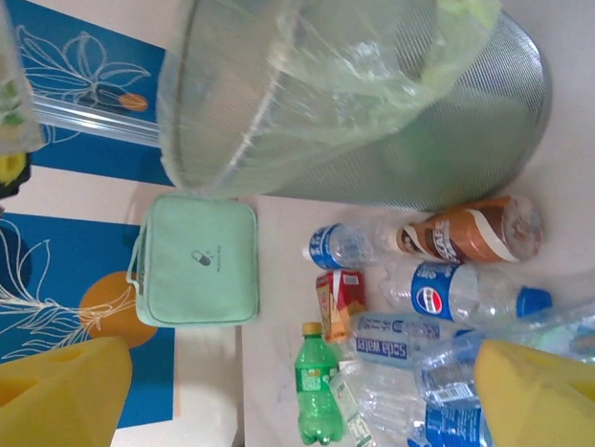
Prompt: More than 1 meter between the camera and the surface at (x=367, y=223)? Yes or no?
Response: no

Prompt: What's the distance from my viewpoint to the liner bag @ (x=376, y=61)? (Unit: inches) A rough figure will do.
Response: 7 inches

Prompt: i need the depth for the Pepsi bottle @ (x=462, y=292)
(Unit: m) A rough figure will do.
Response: 0.34 meters

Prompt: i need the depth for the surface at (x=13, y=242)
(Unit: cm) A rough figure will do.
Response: 71 centimeters

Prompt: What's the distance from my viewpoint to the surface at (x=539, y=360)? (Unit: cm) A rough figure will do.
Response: 8 centimeters

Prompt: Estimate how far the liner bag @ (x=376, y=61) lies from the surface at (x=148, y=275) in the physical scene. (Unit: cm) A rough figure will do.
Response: 59 centimeters

